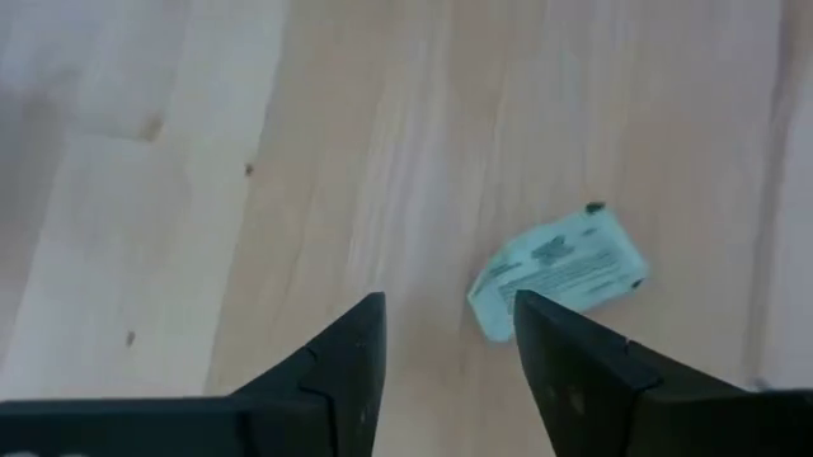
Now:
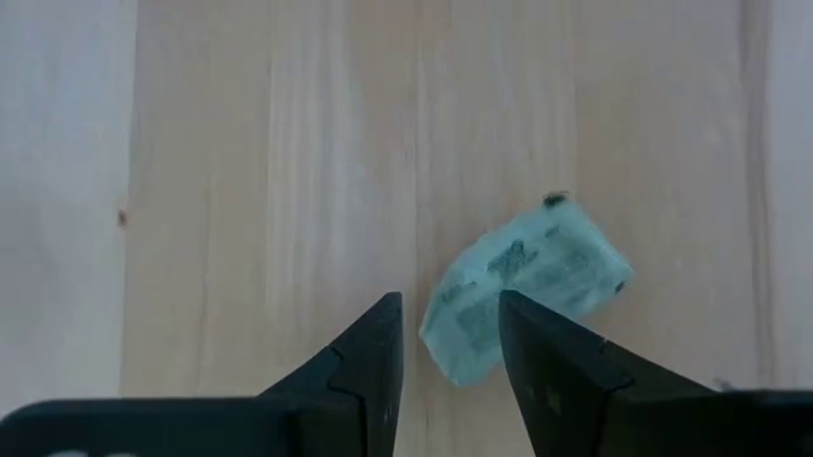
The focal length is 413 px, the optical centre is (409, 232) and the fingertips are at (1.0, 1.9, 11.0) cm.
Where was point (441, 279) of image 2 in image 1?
[494, 256]
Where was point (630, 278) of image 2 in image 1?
[647, 277]
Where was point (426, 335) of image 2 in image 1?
[473, 299]
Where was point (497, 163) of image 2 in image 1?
[552, 169]
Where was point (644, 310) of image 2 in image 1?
[655, 304]
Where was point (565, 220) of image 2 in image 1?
[601, 224]
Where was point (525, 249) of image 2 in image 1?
[564, 243]
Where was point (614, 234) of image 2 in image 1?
[639, 239]
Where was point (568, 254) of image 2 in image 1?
[598, 252]
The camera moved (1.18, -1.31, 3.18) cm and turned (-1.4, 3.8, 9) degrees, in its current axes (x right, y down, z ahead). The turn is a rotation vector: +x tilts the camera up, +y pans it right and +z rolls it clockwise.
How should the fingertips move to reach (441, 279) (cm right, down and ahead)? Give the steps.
In image 1: (494, 256)
Lens distortion: small
Corrected for the turn = (494, 256) rotated by (1.4, -3.8, -9) degrees = (468, 234)
Shift in y = 234 - 279 = -45 px
Pixels from centre = 234 - 232 = 2 px
Depth = (focal length · move down - pixels from centre · move ahead) / shift = (413 · (-1.31) - 2 · 3.18) / (-45) = (-541.03 - 6.36) / (-45) = -547.39 / (-45) = 12.2 cm
Right of the camera = (x - centre x) · depth / focal length = (441 - 409) · 12.2 / 413 = 0.9 cm
Down from the camera = (y - centre y) · depth / focal length = (279 - 232) · 12.2 / 413 = 1.4 cm
Offset = (right, down, depth) - fingertips = (0.9, 1.4, 12.2) - (1.0, 1.9, 11.0) = (-0.1, -0.5, 1.2) cm
Is that point where the fingertips would close? maybe
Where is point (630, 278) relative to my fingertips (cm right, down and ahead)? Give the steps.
In image 1: (647, 277)
Lens distortion: small
Corrected for the turn = (647, 277) rotated by (1.4, -3.8, -9) degrees = (615, 231)
Shift in y = 231 - 278 = -47 px
Pixels from centre = 231 - 232 = -1 px
Depth = (focal length · move down - pixels from centre · move ahead) / shift = (413 · (-1.31) - (-1) · 3.18) / (-47) = (-541.03 - (-3.18)) / (-47) = -537.85 / (-47) = 11.4 cm
Right of the camera = (x - centre x) · depth / focal length = (630 - 409) · 11.4 / 413 = 6.1 cm
Down from the camera = (y - centre y) · depth / focal length = (278 - 232) · 11.4 / 413 = 1.3 cm
Offset = (right, down, depth) - fingertips = (6.1, 1.3, 11.4) - (1.0, 1.9, 11.0) = (5.1, -0.6, 0.4) cm
Is that point where the fingertips would close? no
